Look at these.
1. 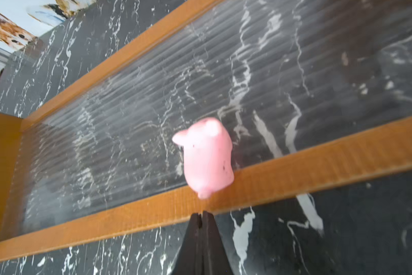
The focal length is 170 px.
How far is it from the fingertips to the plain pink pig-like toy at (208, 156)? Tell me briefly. 3.4 cm.
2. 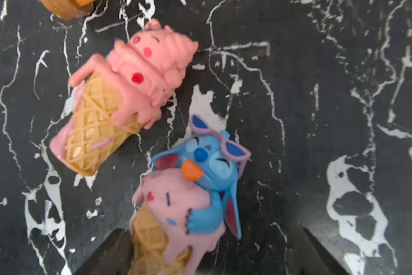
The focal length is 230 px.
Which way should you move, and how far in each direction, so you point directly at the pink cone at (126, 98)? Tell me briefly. Move 3.6 cm left and 4.8 cm up to align with the pink cone at (126, 98).
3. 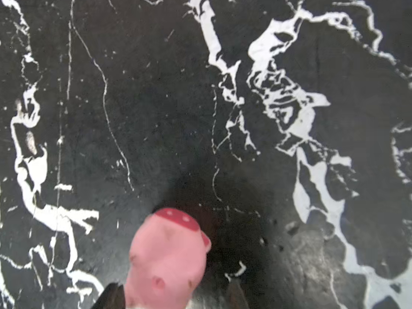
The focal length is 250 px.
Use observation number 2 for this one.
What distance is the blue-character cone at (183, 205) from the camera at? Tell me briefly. I'd estimate 8.6 cm.
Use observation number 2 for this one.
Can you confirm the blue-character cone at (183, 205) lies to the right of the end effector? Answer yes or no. No
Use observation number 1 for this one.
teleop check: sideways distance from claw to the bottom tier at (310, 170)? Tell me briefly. About 5.7 cm right, I think.
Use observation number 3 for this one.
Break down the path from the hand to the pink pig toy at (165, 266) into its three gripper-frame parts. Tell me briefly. Roughly 0.5 cm left, 1.0 cm up and 0.4 cm forward.
